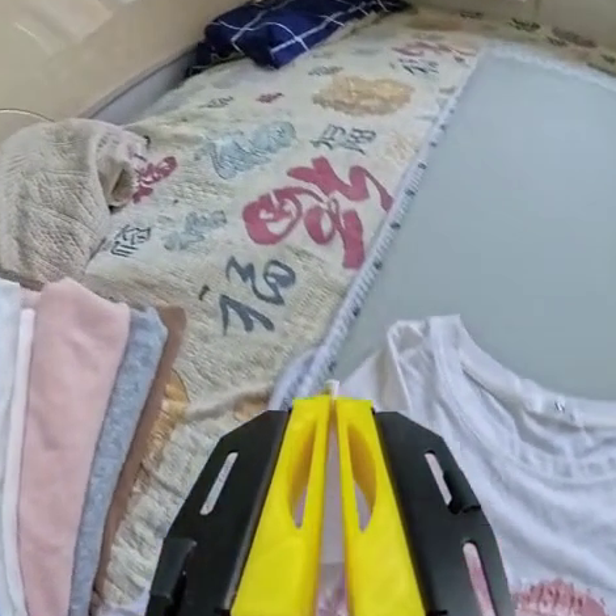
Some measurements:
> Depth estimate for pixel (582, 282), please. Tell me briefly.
It's about 404 millimetres away.
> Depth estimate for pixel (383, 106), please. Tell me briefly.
It's about 738 millimetres away.
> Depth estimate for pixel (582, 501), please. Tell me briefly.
It's about 258 millimetres away.
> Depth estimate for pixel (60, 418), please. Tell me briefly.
It's about 302 millimetres away.
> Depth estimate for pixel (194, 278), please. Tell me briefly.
It's about 535 millimetres away.
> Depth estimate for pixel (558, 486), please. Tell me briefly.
It's about 272 millimetres away.
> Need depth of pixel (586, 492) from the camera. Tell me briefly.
Maybe 262 millimetres.
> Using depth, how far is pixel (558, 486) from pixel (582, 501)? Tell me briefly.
Roughly 30 millimetres in a straight line.
